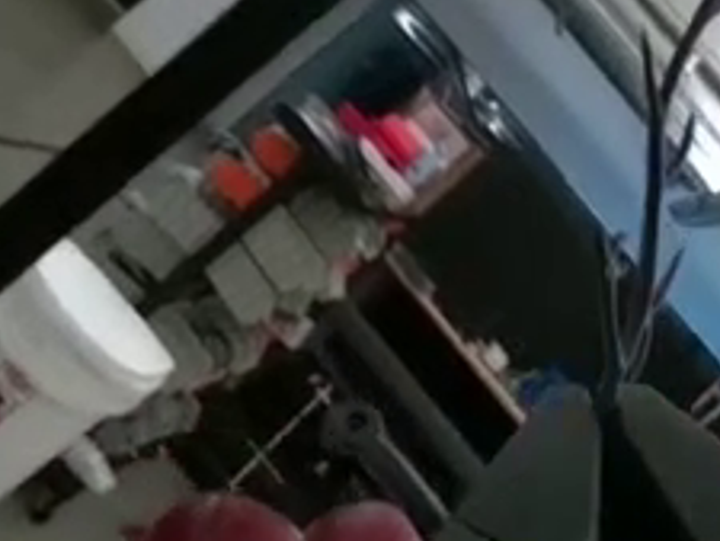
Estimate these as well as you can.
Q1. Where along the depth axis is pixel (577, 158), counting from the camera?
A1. It's roughly 4841 millimetres from the lens.

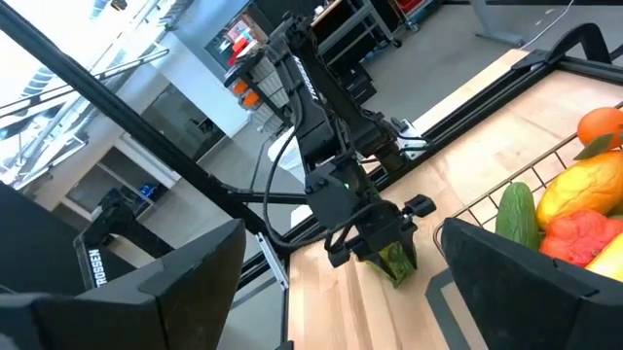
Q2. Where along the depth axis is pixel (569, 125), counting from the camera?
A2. It's roughly 509 millimetres from the lens.

